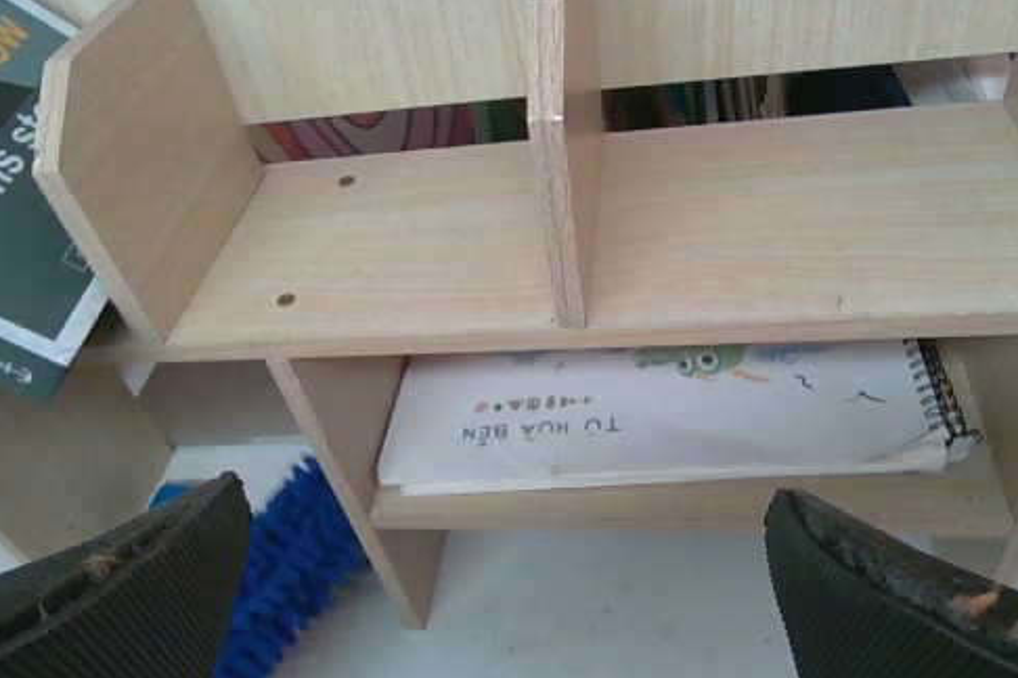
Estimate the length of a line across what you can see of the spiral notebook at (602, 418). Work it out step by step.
True size ≈ 29.0 cm
Opposite edges: (390, 427), (957, 404)
Size in pixels = √((957 − 390)² + (427 − 404)²) = 567 px
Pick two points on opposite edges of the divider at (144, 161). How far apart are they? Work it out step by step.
True size ≈ 11.4 cm
Opposite edges: (89, 24), (195, 289)
Size in pixels = √((195 − 89)² + (289 − 24)²) = 285 px
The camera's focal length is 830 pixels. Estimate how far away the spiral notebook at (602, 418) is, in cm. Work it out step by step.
Depth = focal length × true size / size in pixels = 830 × 29.0 / 567 = 42.5 cm
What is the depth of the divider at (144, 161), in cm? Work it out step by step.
Depth = focal length × true size / size in pixels = 830 × 11.4 / 285 = 33.2 cm
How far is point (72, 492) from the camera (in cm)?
56.5
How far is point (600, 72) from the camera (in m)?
0.381
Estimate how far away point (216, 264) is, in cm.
39.6
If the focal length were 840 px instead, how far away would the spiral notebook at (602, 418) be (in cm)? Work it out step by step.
Depth = focal length × true size / size in pixels = 840 × 29.0 / 567 = 43.0 cm
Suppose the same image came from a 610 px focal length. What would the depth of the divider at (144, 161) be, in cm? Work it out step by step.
Depth = focal length × true size / size in pixels = 610 × 11.4 / 285 = 24.4 cm
